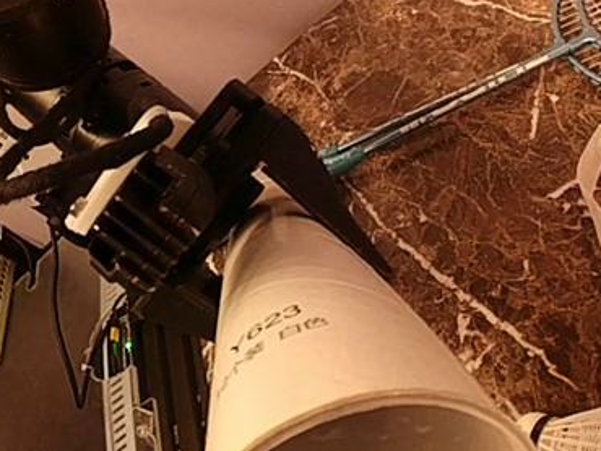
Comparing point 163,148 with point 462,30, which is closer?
point 163,148

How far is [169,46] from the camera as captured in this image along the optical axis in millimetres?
671

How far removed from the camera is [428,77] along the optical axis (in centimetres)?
49.0

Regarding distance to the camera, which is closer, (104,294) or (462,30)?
(462,30)

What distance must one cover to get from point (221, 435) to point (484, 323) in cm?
27.0

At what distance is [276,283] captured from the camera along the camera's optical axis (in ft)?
0.473

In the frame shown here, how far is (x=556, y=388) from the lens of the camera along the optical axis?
0.282 m

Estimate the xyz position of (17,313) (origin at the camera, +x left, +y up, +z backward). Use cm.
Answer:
(42.3, -12.9, -75.1)

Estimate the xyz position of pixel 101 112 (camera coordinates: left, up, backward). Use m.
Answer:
(0.085, 0.051, -0.228)

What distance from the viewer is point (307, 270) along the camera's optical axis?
15.0 cm

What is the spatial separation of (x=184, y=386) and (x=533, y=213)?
1.018 feet

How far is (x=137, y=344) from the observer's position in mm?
524

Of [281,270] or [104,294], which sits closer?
[281,270]

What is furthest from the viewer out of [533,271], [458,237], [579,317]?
[458,237]

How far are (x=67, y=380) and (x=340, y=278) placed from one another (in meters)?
0.526

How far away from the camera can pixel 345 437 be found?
0.133 m

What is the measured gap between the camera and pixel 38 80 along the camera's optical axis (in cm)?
19.9

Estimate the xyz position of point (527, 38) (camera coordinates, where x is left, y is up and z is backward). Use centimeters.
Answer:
(-19.8, 16.1, -43.9)

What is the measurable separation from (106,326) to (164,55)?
34.7 cm

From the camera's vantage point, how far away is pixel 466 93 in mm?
433

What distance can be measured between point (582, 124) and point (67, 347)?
57.7 cm

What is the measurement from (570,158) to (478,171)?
0.071 metres

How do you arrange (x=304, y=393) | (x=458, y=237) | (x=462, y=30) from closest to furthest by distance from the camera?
1. (x=304, y=393)
2. (x=458, y=237)
3. (x=462, y=30)
